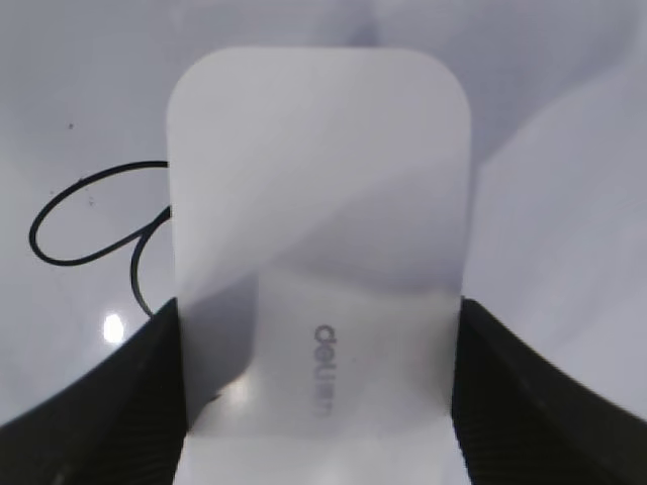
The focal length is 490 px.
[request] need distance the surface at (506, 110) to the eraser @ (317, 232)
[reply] 10.9 cm
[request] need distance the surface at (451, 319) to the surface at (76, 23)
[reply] 13.8 cm
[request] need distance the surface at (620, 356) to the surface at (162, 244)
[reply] 20.2 cm
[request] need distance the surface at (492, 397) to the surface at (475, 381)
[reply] 0.7 cm
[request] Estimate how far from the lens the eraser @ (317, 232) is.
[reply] 10.0 cm
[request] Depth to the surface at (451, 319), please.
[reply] 10.7 cm
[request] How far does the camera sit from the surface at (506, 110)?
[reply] 17.7 cm
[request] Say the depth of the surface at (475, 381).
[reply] 9.8 cm
